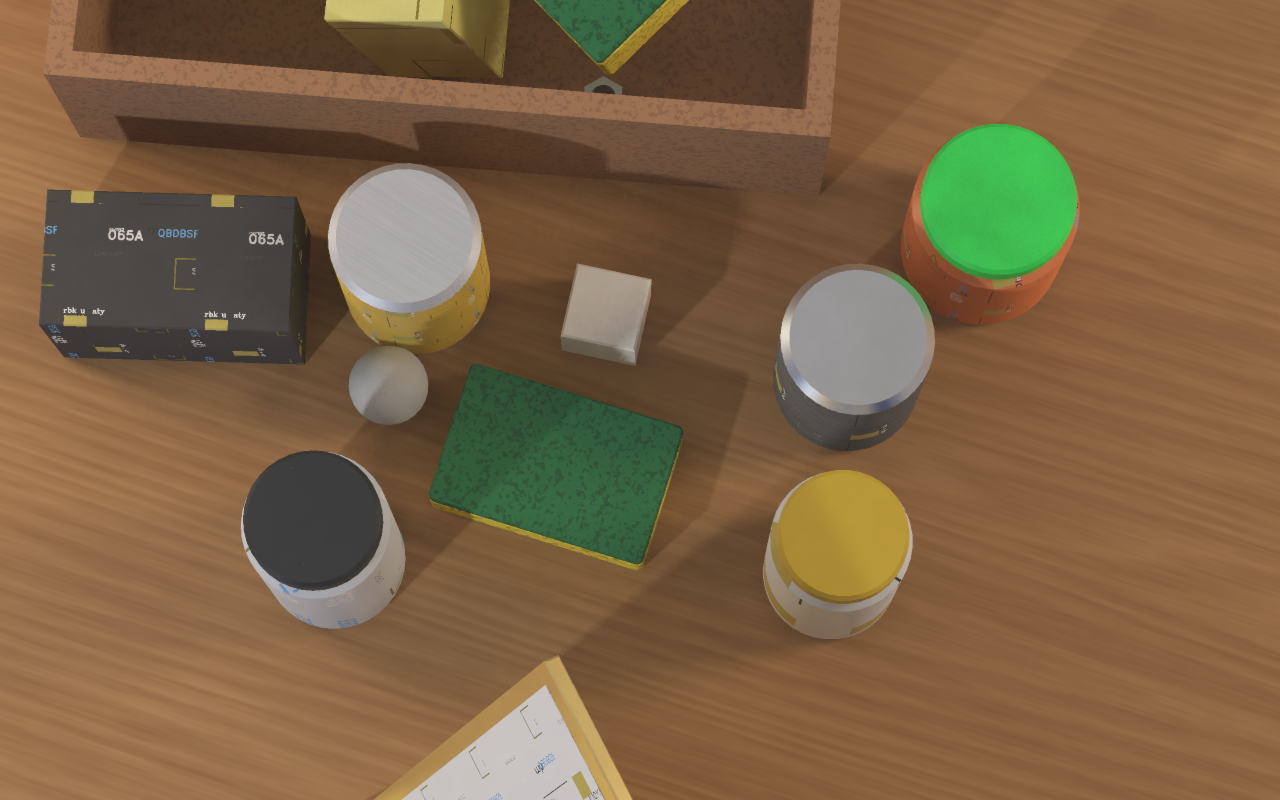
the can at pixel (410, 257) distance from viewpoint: 1.79 m
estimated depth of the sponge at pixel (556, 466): 1.85 m
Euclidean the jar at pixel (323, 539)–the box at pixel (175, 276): 0.17 m
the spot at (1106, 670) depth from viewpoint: 1.86 m
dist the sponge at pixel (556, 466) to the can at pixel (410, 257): 0.14 m
